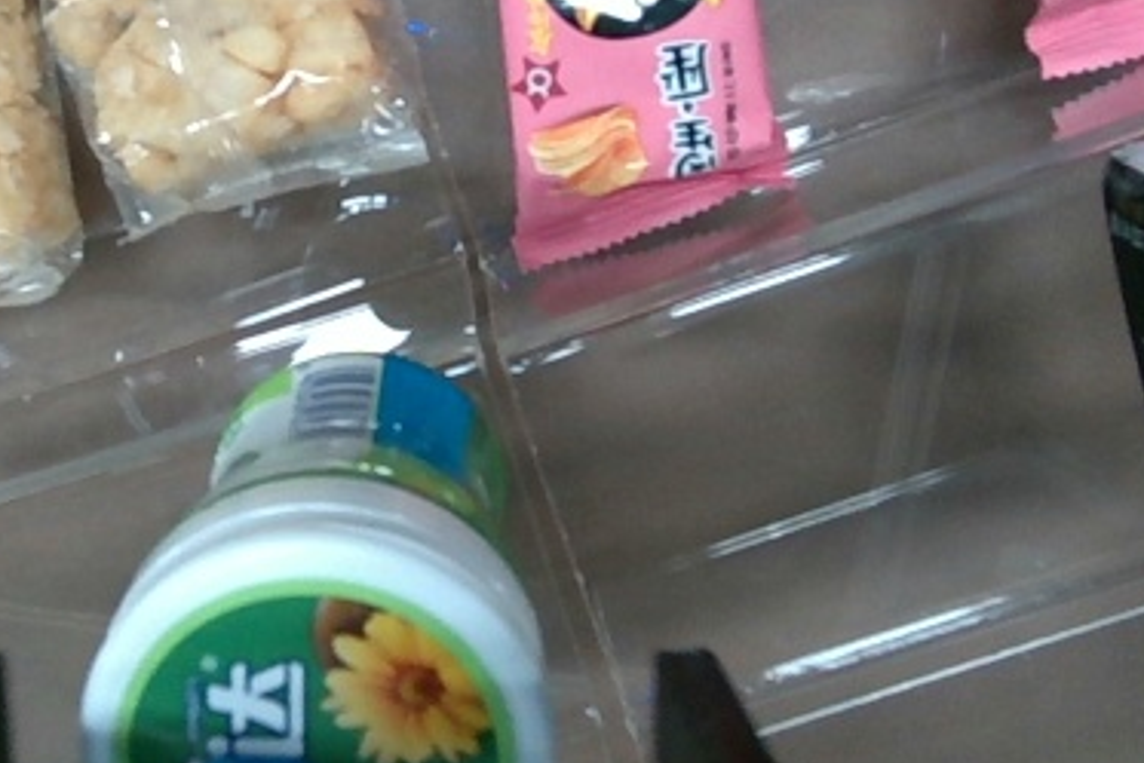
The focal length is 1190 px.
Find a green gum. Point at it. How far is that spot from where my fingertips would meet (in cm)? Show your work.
Where the fingertips would meet: at (341, 671), depth ≈ 15.5 cm
Green gum: at (317, 709), depth ≈ 13.1 cm
Ahead = object depth - fingertip depth = 13.1 - 15.5 = -2.4 cm
Right of the fingertips ≈ -0.1 cm
Down from the fingertips ≈ -0.4 cm
Straight-line distance = √(ahead² + right² + down²) = √((-2.4)² + (-0.1)² + (-0.4)²) = 2.4 cm
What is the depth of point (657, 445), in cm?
29.9
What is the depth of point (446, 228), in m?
0.287
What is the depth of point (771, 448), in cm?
29.9
